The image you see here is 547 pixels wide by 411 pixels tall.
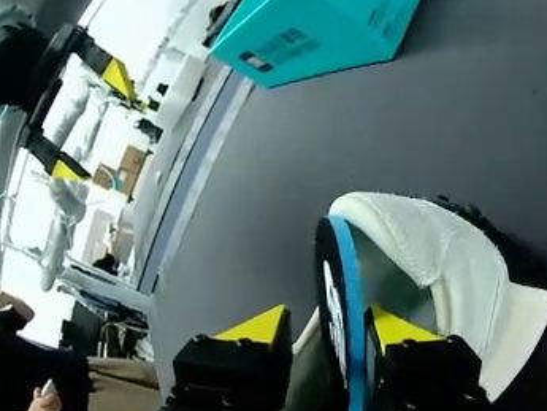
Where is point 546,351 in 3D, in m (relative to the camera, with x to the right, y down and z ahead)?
(0.134, 0.080, 0.116)

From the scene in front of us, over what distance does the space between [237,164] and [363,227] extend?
0.528 metres

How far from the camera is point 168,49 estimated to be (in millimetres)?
3480

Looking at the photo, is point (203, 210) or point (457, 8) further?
point (203, 210)

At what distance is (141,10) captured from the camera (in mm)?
3776

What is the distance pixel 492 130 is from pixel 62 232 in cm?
189.3

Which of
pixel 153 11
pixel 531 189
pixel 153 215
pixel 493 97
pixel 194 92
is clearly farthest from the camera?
pixel 153 11

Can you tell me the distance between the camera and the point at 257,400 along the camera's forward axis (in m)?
0.072

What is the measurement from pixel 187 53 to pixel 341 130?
4373 millimetres

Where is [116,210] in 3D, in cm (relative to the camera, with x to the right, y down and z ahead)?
(-213.6, 8.8, 416.5)

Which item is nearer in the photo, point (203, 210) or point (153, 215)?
point (203, 210)

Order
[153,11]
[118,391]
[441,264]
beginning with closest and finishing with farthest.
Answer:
1. [441,264]
2. [118,391]
3. [153,11]

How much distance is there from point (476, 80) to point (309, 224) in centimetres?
21.3

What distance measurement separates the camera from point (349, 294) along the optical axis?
0.098m

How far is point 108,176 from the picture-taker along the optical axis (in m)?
3.944

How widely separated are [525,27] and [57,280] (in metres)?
2.133

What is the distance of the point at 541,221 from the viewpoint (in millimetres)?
143

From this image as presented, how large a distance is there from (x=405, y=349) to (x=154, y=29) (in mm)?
4813

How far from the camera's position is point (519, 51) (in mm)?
181

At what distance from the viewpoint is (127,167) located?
4.092 metres

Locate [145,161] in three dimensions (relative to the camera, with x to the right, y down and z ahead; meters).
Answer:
(-1.715, -0.557, 4.165)

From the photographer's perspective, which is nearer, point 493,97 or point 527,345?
point 527,345

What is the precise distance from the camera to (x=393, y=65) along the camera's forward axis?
0.314 meters
